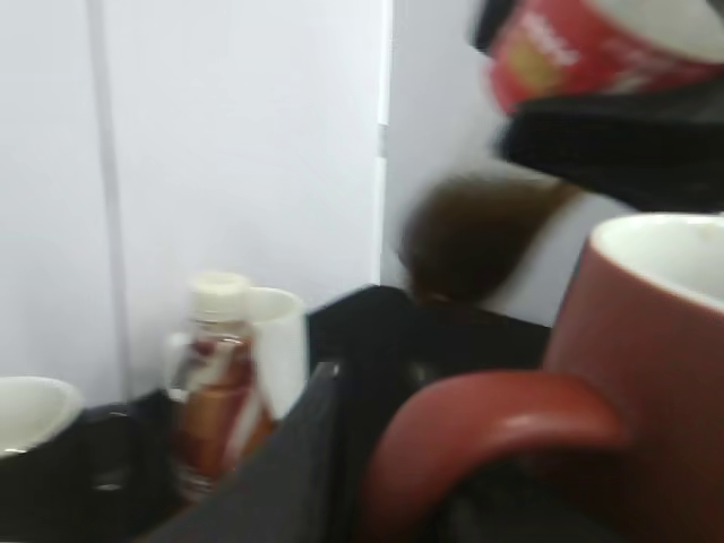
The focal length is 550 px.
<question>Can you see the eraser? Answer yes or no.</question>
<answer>no</answer>
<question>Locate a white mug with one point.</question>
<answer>(281, 341)</answer>
